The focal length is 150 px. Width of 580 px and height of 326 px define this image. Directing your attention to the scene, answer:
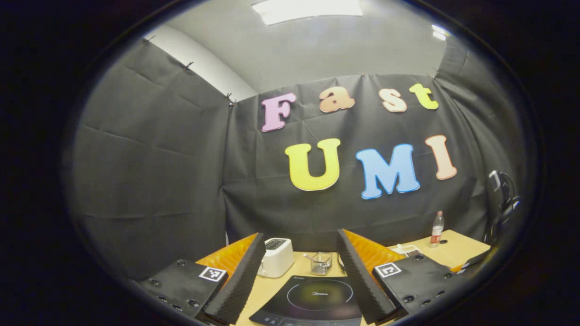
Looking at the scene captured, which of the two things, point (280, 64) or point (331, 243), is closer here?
point (331, 243)

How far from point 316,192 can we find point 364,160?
14.54 inches

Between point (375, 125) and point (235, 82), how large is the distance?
8.090ft

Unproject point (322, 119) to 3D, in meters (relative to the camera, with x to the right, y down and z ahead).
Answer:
(0.219, -0.344, 0.994)

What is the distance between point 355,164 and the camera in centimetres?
84.9

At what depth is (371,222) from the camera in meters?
0.723

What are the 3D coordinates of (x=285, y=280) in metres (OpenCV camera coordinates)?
(-0.029, 0.603, 0.489)

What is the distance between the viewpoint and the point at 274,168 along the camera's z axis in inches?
39.45

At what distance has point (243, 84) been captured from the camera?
8.126 ft

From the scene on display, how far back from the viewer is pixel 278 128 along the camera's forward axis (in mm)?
1088

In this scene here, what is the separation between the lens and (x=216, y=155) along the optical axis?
105.8 cm

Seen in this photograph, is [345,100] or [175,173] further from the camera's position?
[345,100]

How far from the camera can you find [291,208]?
0.900 metres

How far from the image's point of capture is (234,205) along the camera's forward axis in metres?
1.006

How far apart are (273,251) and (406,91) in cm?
150.7

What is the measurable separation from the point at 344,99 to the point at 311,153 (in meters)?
0.526

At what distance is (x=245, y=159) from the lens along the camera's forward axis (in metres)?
1.094

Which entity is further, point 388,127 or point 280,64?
point 280,64

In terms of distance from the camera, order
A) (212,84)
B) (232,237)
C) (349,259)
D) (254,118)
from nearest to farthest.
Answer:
(349,259) < (232,237) < (254,118) < (212,84)

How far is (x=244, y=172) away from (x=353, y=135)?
0.803m

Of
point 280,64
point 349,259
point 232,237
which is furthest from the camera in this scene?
point 280,64

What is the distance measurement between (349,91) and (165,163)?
1.365 m

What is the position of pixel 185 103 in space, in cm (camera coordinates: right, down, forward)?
(-76.9, -49.9, 84.3)
